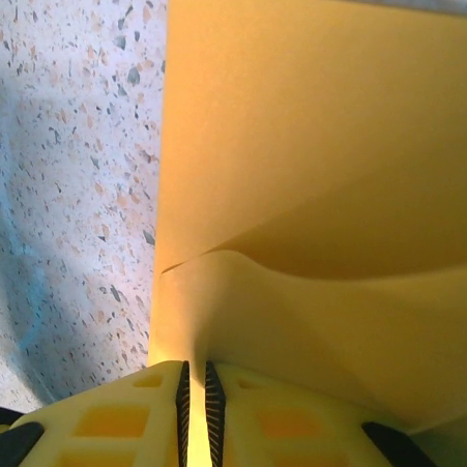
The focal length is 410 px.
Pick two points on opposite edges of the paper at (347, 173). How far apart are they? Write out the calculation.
True size ≈ 6.0 cm
Edge pixels: (335, 393), (357, 3)
Size in pixels = √((357 - 335)² + (393 - 3)²) = 391 px
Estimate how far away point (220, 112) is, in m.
0.068
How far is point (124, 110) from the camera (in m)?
0.086
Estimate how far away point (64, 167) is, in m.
0.110
